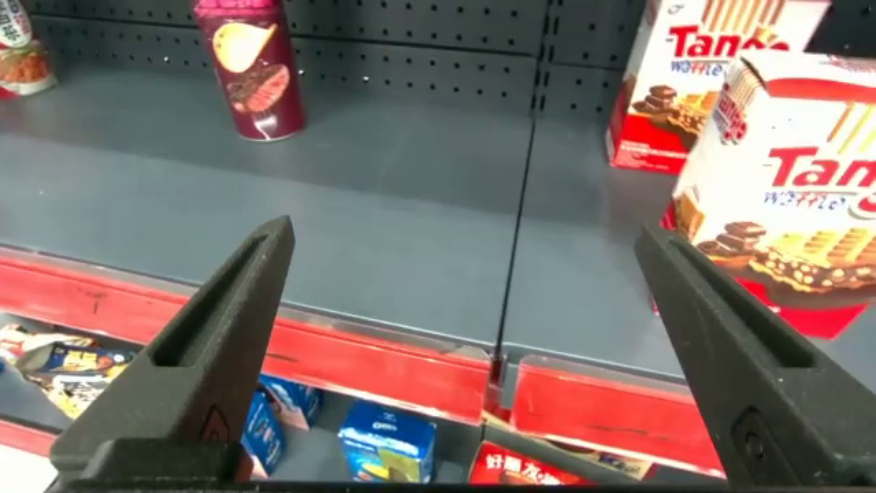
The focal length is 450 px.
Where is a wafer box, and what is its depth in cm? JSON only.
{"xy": [794, 192], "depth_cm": 19.4}
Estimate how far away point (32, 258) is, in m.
0.29
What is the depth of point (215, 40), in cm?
35.5
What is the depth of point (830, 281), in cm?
22.1
